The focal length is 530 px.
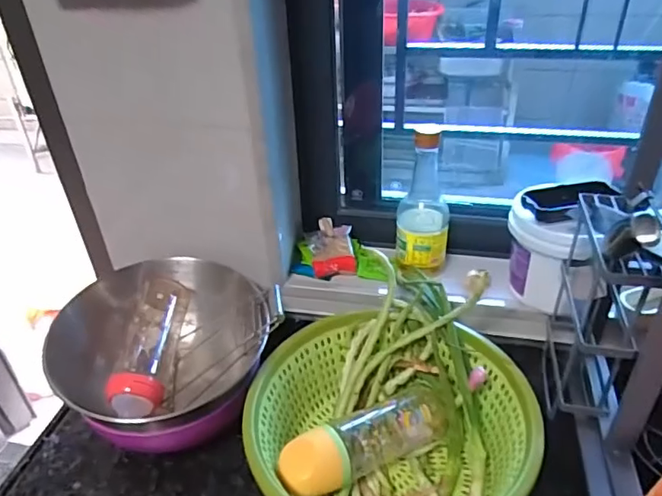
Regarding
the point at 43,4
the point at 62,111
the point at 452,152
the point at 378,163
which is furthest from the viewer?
the point at 452,152

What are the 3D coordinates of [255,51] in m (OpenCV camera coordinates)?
(-0.079, -0.205, 0.555)

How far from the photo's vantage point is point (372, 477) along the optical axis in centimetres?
58.8

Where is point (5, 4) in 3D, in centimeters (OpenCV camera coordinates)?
(-35.2, -26.3, 57.6)

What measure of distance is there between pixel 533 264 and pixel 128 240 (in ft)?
1.716

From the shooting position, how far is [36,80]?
0.617 meters

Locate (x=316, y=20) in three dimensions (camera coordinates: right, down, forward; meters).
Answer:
(-0.017, -0.266, 0.622)

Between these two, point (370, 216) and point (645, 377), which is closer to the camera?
point (645, 377)

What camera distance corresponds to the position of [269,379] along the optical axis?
23.55 inches

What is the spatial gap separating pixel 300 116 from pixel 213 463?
0.441m

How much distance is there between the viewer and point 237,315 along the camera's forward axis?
0.638 meters

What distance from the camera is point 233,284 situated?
64.7cm

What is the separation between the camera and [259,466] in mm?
499

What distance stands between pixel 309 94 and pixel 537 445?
0.476 m

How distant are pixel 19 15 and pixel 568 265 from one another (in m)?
0.649

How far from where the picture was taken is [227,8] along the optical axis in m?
0.540

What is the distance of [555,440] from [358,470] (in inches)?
9.36

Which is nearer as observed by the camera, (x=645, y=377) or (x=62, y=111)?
(x=645, y=377)

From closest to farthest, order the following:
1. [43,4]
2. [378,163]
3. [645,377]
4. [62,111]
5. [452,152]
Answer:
[645,377] → [43,4] → [62,111] → [378,163] → [452,152]

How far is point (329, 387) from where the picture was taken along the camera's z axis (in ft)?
2.217

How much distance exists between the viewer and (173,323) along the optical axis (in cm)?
68.1

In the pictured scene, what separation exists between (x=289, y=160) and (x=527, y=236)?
31.3 cm
